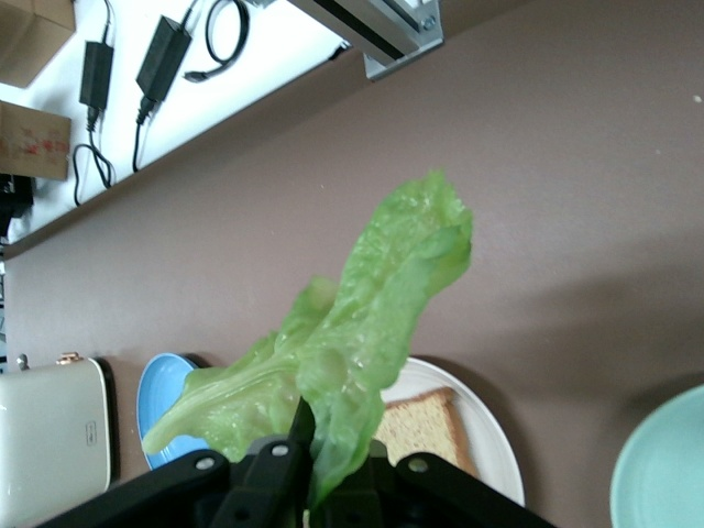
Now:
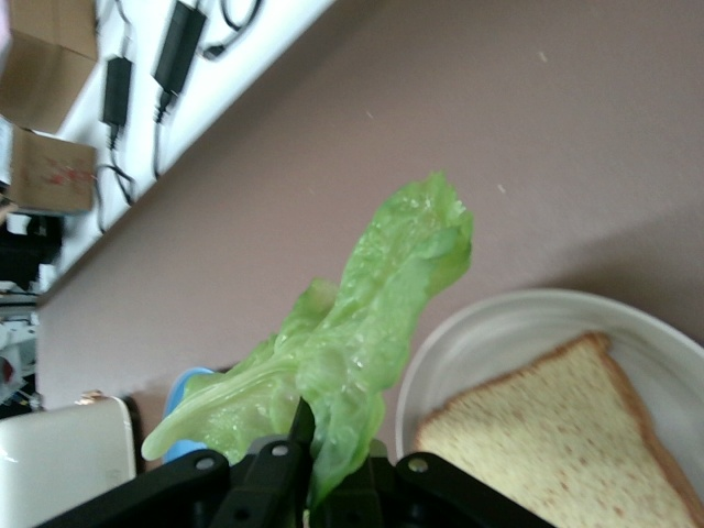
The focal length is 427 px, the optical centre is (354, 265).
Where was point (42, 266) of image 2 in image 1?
[11, 220]
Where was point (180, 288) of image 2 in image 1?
[155, 278]
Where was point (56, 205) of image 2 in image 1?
[31, 172]
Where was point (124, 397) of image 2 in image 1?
[98, 359]
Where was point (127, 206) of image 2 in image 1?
[104, 188]
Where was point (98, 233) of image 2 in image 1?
[72, 204]
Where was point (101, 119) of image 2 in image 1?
[79, 99]
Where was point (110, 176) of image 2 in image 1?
[88, 155]
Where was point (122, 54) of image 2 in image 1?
[103, 40]
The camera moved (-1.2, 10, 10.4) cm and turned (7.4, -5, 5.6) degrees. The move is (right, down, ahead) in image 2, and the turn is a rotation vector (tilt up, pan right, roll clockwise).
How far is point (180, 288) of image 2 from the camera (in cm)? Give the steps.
In image 1: (155, 278)
Lens distortion: small
With the camera's turn undone = (155, 278) rotated by (-7.4, 5, -5.6) degrees = (201, 350)
Shift in y = 350 − 288 = 62 px
Pixels from centre = 350 − 265 = 85 px
Depth = (focal length × move down − pixels from centre × move ahead) ÷ shift = (427 × 10 − 85 × 10.4) ÷ 62 = (4270 − 884) ÷ 62 = 3386 ÷ 62 = 54.6 cm
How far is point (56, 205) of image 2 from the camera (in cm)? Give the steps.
In image 1: (31, 172)
Lens distortion: small
With the camera's turn undone = (31, 172) rotated by (-7.4, 5, -5.6) degrees = (86, 260)
Shift in y = 260 − 205 = 55 px
Pixels from centre = 260 − 265 = -5 px
Depth = (focal length × move down − pixels from centre × move ahead) ÷ shift = (427 × 10 − (-5) × 10.4) ÷ 55 = (4270 − (-52)) ÷ 55 = 4322 ÷ 55 = 78.6 cm
